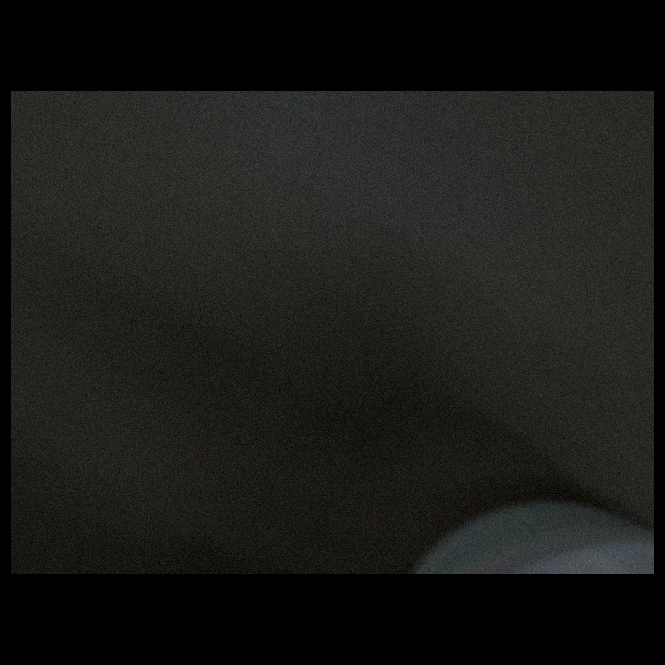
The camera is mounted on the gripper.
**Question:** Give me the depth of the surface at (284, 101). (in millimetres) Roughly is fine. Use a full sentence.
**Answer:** The estimated depth of the surface at (284, 101) from the camera is 186 mm.

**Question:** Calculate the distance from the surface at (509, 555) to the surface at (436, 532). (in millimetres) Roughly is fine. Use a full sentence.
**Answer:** The surface at (509, 555) and the surface at (436, 532) sit about 31 mm from each other.

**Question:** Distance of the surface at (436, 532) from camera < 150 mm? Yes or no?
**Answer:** no

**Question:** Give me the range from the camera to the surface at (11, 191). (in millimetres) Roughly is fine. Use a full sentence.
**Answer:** Measured from the camera, the surface at (11, 191) is 192 mm away.

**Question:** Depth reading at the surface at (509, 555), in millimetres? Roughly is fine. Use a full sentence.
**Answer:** From the viewpoint of this photo, the surface at (509, 555) is 177 mm away.

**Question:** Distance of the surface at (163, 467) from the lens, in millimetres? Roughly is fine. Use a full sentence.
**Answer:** In camera coordinates, the surface at (163, 467) has a depth of 203 mm.

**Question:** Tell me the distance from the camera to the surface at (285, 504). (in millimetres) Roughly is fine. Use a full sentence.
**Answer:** The depth at the surface at (285, 504) is 203 mm.

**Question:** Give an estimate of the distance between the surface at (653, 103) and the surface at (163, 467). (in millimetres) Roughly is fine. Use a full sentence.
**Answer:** The estimated distance from the surface at (163, 467) to the surface at (653, 103) is 183 mm.

